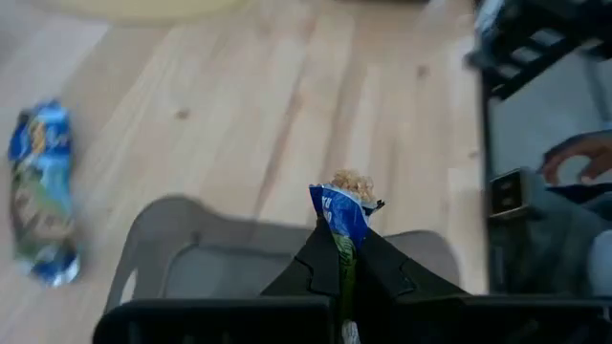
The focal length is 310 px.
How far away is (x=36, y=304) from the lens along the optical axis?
7.89 inches

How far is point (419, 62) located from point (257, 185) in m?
0.29

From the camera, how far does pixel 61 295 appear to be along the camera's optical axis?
8.11 inches

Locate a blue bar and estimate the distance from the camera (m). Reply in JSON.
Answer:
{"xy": [341, 219], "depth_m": 0.091}

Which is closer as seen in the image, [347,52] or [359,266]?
[359,266]

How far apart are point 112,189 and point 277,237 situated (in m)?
0.14

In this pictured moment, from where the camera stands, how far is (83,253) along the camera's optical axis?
21.9cm

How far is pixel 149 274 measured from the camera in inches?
8.87

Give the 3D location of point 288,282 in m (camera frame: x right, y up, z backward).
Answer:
(-0.004, -0.022, -0.064)

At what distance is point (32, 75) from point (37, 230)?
0.498 ft

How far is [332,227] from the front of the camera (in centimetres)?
9.1

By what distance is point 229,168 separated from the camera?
0.28m

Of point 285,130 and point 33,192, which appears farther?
point 285,130

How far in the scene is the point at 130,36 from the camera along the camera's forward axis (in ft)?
1.01

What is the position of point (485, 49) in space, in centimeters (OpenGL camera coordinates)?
(28.1, 20.1, -48.8)

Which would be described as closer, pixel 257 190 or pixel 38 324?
pixel 38 324

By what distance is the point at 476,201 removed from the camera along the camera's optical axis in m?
0.34

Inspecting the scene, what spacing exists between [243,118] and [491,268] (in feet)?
0.95
